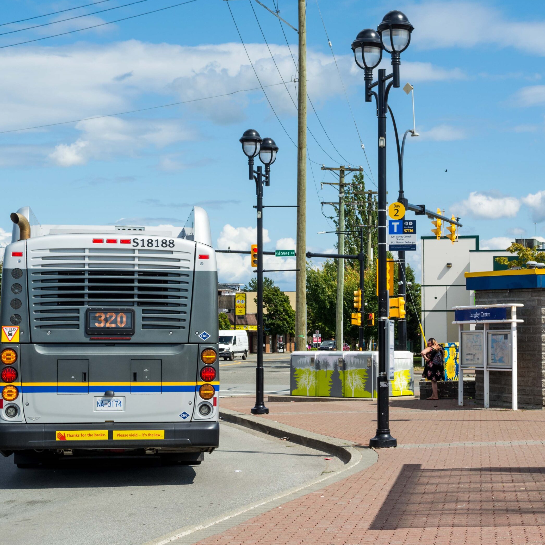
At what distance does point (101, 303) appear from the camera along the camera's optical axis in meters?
9.35

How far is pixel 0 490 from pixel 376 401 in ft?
40.9

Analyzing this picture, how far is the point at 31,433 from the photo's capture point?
29.7 ft

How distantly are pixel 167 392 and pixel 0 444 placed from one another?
1901mm

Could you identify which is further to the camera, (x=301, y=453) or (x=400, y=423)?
(x=400, y=423)

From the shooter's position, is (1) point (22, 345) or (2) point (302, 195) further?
(2) point (302, 195)

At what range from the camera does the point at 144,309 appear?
938cm

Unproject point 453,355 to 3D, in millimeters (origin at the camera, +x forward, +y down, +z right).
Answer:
(24403, 2454, 5314)

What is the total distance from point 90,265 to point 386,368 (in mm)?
4860

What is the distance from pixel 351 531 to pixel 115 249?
429 cm

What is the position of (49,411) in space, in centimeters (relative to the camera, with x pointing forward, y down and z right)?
(914, 154, -246)

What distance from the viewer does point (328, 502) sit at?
316 inches

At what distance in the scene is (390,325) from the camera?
835 inches

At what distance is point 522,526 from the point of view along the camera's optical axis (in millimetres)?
6795

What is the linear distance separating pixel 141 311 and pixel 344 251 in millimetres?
41891

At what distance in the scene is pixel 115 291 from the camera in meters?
9.37

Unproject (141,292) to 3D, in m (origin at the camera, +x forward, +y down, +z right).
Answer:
(9.40, 0.23, -1.49)

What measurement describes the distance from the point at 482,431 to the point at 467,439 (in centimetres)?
126

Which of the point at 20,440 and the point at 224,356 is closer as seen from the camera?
the point at 20,440

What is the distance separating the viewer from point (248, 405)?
67.9 ft

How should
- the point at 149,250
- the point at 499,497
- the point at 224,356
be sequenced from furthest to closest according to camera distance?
the point at 224,356 > the point at 149,250 > the point at 499,497

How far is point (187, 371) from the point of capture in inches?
369

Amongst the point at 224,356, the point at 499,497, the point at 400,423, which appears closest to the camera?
the point at 499,497
